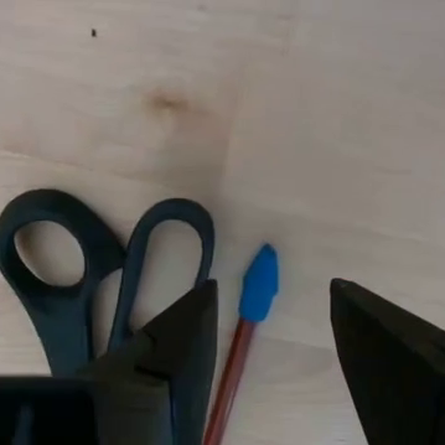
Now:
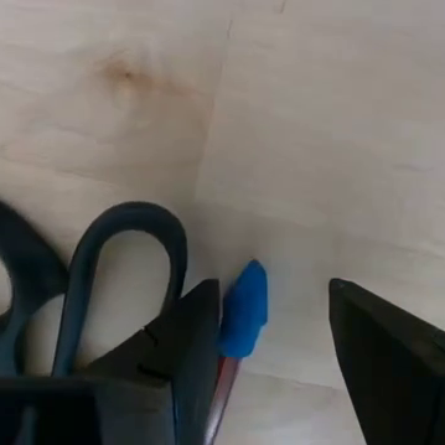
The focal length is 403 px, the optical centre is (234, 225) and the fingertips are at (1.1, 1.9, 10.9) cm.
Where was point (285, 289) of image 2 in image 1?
[294, 268]
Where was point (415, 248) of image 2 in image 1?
[398, 235]
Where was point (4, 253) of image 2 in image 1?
[79, 237]
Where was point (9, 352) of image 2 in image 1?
[81, 312]
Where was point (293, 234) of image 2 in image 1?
[298, 224]
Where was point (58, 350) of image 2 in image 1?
[118, 310]
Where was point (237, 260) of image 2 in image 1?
[255, 244]
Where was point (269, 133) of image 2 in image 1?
[277, 146]
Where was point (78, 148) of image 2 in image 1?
[133, 158]
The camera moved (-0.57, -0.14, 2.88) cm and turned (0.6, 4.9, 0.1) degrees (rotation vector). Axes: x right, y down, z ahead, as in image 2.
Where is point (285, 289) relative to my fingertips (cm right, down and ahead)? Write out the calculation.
In image 1: (294, 268)
Lens distortion: small
With the camera's turn undone = (294, 268) rotated by (-0.6, -4.9, -0.1) degrees = (259, 272)
Shift in x = 259 − 285 = -26 px
Pixels from centre = 259 − 234 = 25 px
Depth = (focal length × move right − pixels from centre × move ahead) ÷ shift = (403 × (-0.57) − 25 × 2.88) ÷ (-26) = (-229.71 − 72) ÷ (-26) = -301.71 ÷ (-26) = 11.6 cm
Right of the camera = (x − centre x) × depth ÷ focal length = (285 − 234) × 11.6 ÷ 403 = 1.5 cm
Down from the camera = (y − centre y) × depth ÷ focal length = (289 − 225) × 11.6 ÷ 403 = 1.8 cm
Offset = (right, down, depth) − fingertips = (1.5, 1.8, 11.6) − (1.1, 1.9, 10.9) = (0.4, -0.1, 0.7) cm
Would the fingertips close on that exact spot? maybe
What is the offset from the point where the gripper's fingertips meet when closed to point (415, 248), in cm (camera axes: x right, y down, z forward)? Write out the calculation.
In image 1: (398, 235)
Lens distortion: small
With the camera's turn undone = (398, 235) rotated by (-0.6, -4.9, -0.1) degrees = (359, 239)
Shift in x = 359 − 415 = -56 px
Pixels from centre = 359 − 234 = 125 px
Depth = (focal length × move right − pixels from centre × move ahead) ÷ shift = (403 × (-0.57) − 125 × 2.88) ÷ (-56) = (-229.71 − 360) ÷ (-56) = -589.71 ÷ (-56) = 10.5 cm
Right of the camera = (x − centre x) × depth ÷ focal length = (415 − 234) × 10.5 ÷ 403 = 4.7 cm
Down from the camera = (y − centre y) × depth ÷ focal length = (248 − 225) × 10.5 ÷ 403 = 0.6 cm
Offset = (right, down, depth) − fingertips = (4.7, 0.6, 10.5) − (1.1, 1.9, 10.9) = (3.6, -1.3, -0.4) cm
Would the fingertips close on that exact spot? maybe
